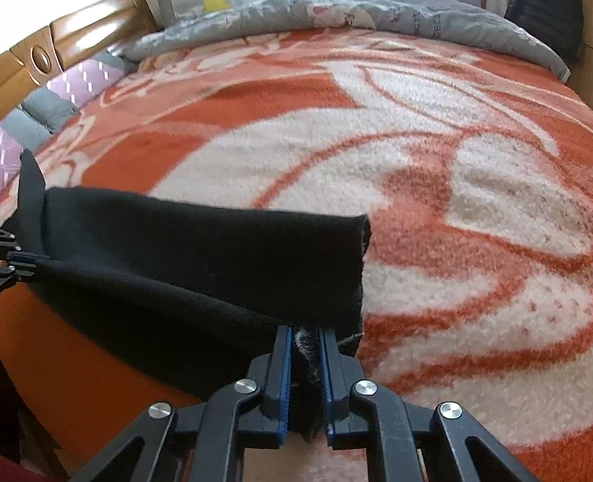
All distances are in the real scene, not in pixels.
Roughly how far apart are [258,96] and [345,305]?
0.39 m

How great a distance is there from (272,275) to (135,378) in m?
0.12

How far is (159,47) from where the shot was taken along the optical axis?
93.4cm

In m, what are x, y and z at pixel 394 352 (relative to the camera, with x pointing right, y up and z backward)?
(0.054, -0.061, -0.138)

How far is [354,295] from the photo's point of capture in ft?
0.44

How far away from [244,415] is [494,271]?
7.03 inches

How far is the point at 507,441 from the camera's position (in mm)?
87

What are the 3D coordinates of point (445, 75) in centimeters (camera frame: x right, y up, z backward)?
(27.2, 31.4, -39.9)

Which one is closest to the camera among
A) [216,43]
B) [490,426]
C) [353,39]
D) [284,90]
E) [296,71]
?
[490,426]

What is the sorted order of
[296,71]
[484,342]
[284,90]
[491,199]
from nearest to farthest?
[484,342] < [491,199] < [284,90] < [296,71]

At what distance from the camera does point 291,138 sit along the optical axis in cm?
30.0

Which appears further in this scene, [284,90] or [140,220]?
[284,90]

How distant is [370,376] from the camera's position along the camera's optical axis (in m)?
0.13

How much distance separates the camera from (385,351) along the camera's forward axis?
14.0cm

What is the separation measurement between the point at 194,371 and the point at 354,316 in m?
0.10

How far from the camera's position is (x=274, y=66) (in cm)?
52.0

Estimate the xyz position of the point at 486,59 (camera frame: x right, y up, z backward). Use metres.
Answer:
(0.496, 0.499, -0.492)

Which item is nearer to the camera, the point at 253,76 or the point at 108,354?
the point at 108,354

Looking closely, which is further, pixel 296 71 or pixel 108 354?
pixel 296 71

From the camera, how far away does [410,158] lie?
0.815 feet

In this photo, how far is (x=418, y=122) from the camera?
291 millimetres

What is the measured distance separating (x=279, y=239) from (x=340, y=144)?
0.17 m

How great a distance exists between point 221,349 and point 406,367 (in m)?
0.10
